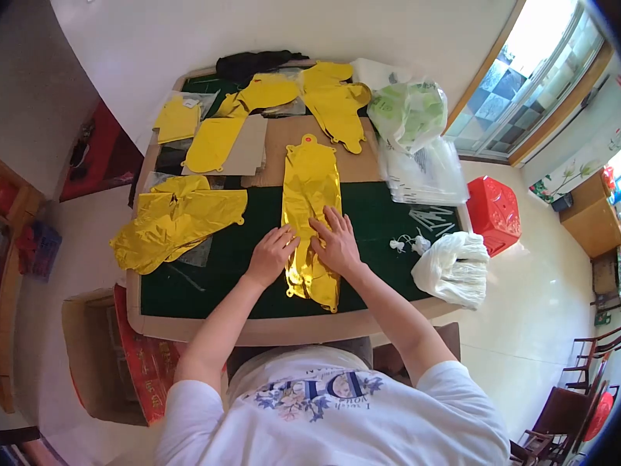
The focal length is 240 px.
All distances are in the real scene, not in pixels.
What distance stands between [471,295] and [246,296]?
1.775 feet

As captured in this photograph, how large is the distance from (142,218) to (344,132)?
1.937 feet

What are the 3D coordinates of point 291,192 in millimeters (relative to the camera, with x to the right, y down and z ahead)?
(-46, -95, 561)

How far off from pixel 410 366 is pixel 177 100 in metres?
0.974

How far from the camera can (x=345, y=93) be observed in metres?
0.686

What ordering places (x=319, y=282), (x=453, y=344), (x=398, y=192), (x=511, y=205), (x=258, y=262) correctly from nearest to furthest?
1. (x=258, y=262)
2. (x=319, y=282)
3. (x=398, y=192)
4. (x=453, y=344)
5. (x=511, y=205)

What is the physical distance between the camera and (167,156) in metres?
1.090

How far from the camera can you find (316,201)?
0.565 metres

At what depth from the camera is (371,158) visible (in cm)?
62.2

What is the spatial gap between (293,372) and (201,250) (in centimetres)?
32.5

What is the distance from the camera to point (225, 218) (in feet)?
1.707

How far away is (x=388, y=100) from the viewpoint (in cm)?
63.1

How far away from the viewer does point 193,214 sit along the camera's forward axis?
0.514 m

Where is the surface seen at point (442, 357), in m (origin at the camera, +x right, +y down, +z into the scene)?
(0.211, 0.196, 0.296)

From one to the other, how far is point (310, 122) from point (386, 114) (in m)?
0.227

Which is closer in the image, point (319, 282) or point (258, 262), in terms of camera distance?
point (258, 262)

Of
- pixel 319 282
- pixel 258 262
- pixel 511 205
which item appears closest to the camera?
pixel 258 262

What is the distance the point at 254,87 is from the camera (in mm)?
676

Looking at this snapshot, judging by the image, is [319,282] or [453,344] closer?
[319,282]

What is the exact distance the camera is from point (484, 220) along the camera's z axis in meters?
1.018

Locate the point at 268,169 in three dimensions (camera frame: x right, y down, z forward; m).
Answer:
(-0.106, -0.162, 0.583)

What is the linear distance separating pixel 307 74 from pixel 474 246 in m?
0.768
